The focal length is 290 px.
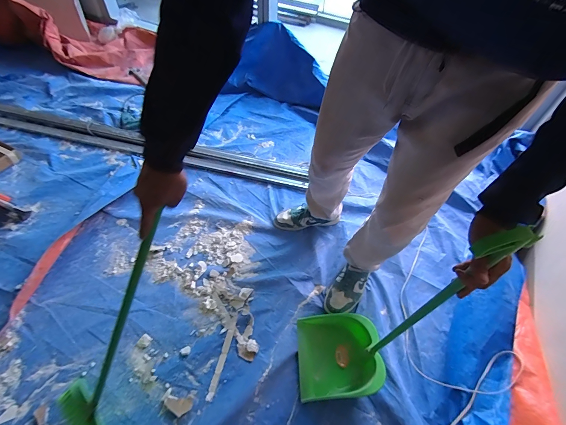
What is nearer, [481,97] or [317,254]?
[481,97]

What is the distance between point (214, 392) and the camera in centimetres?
89.5

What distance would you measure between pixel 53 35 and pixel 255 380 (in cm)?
260.5

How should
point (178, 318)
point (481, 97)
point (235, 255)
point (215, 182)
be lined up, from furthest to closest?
point (215, 182) → point (235, 255) → point (178, 318) → point (481, 97)

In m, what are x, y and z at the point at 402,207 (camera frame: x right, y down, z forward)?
(0.273, -0.012, 0.666)

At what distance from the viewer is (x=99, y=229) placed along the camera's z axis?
124.1 cm

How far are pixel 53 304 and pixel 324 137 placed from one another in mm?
1115

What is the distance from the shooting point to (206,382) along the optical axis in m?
0.91

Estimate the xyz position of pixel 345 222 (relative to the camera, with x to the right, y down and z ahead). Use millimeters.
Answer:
(277, 44, 1282)

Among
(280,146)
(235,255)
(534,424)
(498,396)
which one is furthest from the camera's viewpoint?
(280,146)

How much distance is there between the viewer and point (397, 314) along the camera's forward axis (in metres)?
1.06

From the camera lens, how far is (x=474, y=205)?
134.0 centimetres

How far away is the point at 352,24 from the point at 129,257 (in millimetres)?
1109

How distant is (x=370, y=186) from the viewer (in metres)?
1.45

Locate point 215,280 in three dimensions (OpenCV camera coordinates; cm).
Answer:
(-25.5, 25.8, 110.9)

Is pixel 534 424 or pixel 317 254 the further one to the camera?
pixel 317 254

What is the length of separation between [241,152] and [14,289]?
108.9 cm

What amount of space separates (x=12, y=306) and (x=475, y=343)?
1.54 meters

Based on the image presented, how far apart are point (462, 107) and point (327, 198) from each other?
1.930 feet

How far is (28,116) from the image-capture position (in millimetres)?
1713

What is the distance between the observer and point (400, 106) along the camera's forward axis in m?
0.57

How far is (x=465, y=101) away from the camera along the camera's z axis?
1.603 ft

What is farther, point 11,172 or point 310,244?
point 11,172
